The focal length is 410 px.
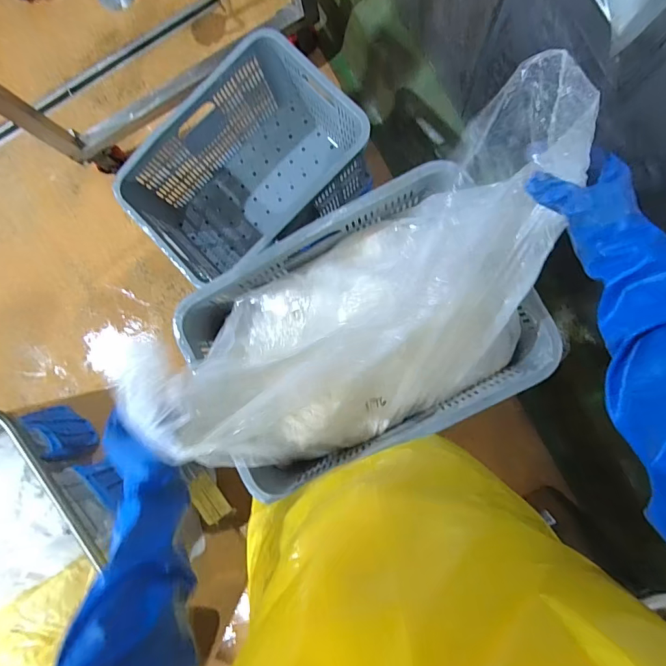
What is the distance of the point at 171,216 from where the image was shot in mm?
1197

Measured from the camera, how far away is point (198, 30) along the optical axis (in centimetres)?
167.6

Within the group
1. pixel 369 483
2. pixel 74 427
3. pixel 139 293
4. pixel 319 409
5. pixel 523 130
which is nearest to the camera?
pixel 369 483

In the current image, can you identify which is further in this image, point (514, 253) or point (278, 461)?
point (278, 461)

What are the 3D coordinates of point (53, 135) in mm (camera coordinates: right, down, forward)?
(-880, -621, 1305)

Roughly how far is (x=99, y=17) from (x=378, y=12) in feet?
4.014

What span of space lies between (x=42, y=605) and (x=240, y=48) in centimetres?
132.6

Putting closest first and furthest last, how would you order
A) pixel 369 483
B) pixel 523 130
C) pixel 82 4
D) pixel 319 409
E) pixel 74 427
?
1. pixel 369 483
2. pixel 523 130
3. pixel 319 409
4. pixel 74 427
5. pixel 82 4

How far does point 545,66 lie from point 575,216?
0.153m

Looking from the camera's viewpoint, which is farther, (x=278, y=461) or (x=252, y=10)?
(x=252, y=10)

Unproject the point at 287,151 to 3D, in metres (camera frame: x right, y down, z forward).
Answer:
(-0.137, -0.548, 1.255)

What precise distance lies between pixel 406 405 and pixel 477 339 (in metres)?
0.163

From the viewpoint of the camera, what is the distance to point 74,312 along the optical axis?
5.281 ft

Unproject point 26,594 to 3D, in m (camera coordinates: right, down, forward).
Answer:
(-0.648, 0.553, 0.876)

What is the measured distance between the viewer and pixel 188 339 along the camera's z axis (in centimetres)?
69.0

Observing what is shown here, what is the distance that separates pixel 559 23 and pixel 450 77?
0.541m

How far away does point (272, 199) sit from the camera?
1.232 m

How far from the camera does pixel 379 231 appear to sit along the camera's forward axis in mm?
723

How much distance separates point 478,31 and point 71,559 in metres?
1.502

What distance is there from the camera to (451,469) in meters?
0.468

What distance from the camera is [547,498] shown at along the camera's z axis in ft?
3.339

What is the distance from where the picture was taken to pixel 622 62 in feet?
2.120
